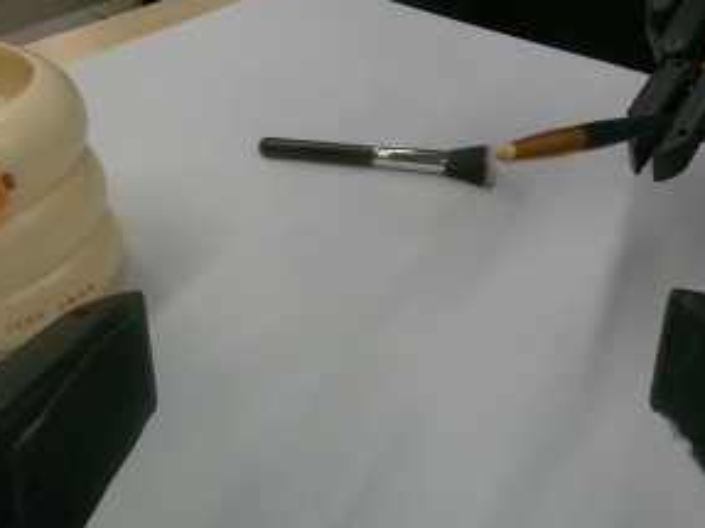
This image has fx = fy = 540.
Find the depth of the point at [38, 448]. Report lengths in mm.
Roughly 61 mm.
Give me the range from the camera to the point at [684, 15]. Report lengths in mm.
Roughly 212 mm.
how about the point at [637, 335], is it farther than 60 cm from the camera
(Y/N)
N.
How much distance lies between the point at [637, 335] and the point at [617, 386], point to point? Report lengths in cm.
Roughly 3.7 cm.
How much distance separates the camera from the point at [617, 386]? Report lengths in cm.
Roughly 23.5 cm.
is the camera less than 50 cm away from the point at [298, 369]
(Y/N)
Y.
